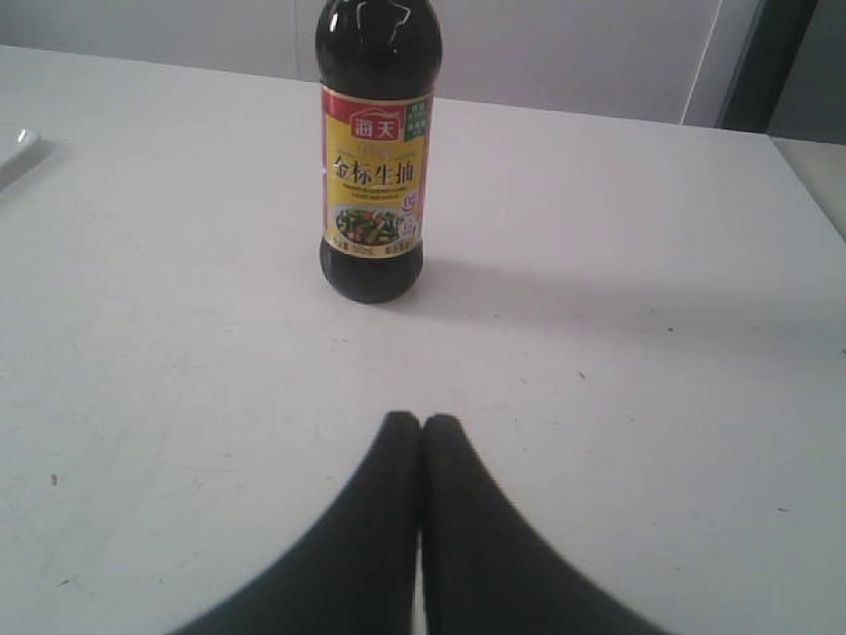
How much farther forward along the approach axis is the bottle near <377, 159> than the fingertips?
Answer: 0.241 m ahead.
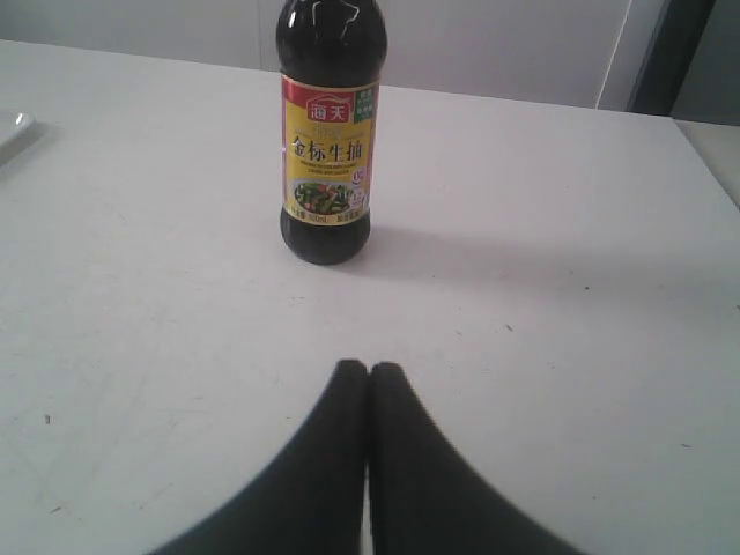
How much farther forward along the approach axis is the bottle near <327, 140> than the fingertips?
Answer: 0.241 m ahead.
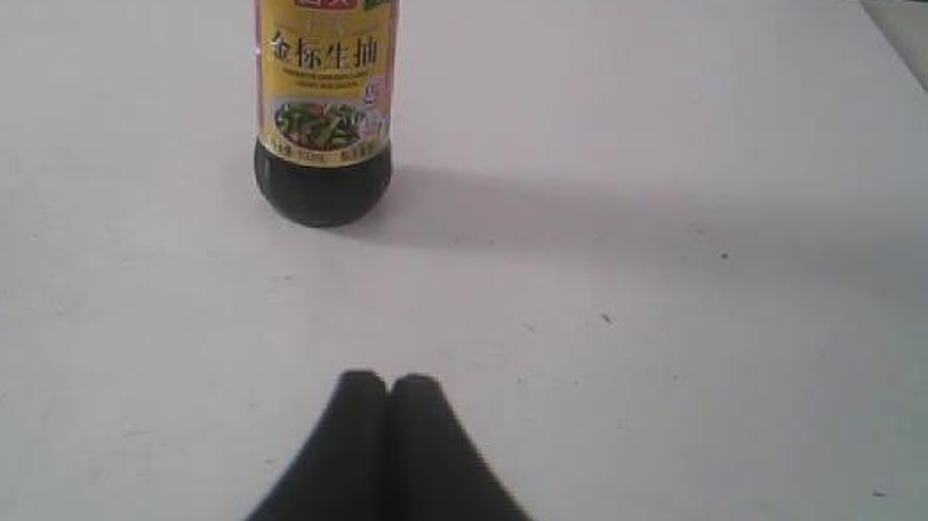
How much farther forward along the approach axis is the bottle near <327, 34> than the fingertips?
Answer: 0.241 m ahead.
